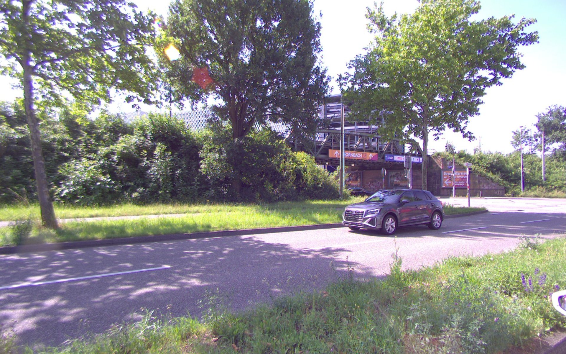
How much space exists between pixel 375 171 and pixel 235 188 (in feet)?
116

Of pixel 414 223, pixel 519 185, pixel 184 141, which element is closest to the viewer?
pixel 414 223

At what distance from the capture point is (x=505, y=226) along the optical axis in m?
10.6

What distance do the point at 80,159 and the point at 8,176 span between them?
3.76 m

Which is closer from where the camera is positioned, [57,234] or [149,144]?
[57,234]

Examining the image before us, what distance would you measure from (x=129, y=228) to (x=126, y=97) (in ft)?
14.0

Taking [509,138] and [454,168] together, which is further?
[509,138]

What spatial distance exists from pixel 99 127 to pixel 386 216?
22.9 m

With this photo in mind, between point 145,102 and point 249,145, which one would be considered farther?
point 249,145

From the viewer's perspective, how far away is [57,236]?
288 inches

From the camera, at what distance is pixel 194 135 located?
2507cm

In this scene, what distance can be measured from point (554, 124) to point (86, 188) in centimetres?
8167

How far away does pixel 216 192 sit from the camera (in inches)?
864

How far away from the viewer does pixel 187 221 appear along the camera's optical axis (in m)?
9.96

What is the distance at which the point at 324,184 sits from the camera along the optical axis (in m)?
26.5

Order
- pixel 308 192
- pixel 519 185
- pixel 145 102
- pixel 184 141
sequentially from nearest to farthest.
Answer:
1. pixel 145 102
2. pixel 184 141
3. pixel 308 192
4. pixel 519 185

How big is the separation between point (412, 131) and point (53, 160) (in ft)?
78.0

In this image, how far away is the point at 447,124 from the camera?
2025cm

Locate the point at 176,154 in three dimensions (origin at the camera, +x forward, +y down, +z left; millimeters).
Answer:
(25428, -2050, 9565)

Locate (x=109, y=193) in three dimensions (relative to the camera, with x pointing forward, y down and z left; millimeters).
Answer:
(18425, 848, 11177)

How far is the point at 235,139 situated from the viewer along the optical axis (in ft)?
63.9

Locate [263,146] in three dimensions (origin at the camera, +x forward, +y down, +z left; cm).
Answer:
(2381, -256, 176)

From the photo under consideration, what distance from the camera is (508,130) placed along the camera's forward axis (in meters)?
53.9
